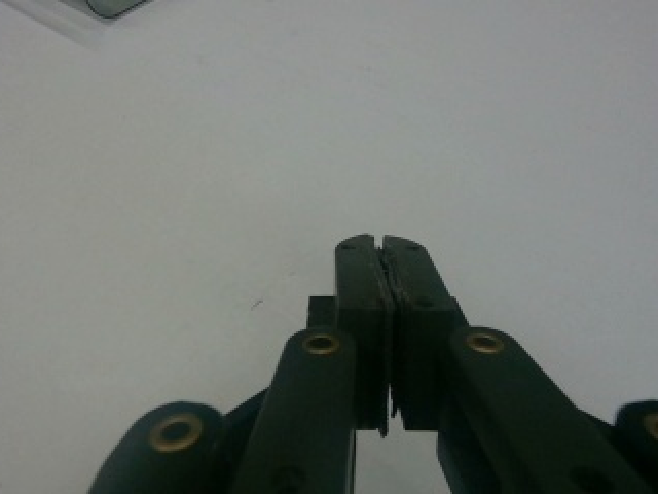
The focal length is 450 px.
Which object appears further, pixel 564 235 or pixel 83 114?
pixel 83 114

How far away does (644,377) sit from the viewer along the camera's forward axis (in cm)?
15.7

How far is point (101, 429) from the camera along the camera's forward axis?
0.153 m

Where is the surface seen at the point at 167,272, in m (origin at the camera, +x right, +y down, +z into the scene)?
(-0.067, 0.011, 0.188)

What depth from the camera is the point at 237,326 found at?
173 millimetres

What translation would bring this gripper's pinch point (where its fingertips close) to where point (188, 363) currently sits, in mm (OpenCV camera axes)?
(-63, 36, 53)

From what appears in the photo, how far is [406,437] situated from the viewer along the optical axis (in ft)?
0.487

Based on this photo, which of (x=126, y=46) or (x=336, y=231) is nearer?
(x=336, y=231)

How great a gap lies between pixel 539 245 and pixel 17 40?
0.342m

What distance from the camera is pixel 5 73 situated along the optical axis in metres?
0.275

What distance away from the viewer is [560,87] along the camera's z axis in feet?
0.812

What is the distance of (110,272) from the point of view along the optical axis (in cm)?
18.9

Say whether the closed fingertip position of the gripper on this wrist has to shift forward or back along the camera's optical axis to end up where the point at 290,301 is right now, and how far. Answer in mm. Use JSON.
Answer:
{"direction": "forward", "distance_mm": 66}

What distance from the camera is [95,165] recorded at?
0.741 ft

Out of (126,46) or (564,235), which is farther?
(126,46)

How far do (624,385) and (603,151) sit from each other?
12.1 cm

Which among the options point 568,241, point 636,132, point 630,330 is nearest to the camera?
point 630,330

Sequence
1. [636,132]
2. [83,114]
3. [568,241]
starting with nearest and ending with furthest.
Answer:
[568,241]
[636,132]
[83,114]

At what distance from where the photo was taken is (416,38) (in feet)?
0.916

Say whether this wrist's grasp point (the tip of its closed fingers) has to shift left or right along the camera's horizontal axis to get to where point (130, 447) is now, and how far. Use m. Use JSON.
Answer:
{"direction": "left", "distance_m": 0.036}

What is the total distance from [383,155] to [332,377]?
171mm

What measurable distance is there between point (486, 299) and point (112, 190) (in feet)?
0.582

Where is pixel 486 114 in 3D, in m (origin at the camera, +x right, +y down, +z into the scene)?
(0.084, -0.071, 0.237)

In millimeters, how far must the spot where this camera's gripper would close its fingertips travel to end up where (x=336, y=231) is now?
86

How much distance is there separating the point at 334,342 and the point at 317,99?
20.0 cm

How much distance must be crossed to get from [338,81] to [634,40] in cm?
18.7

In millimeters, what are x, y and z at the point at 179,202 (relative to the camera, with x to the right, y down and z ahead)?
(-69, -21, 209)
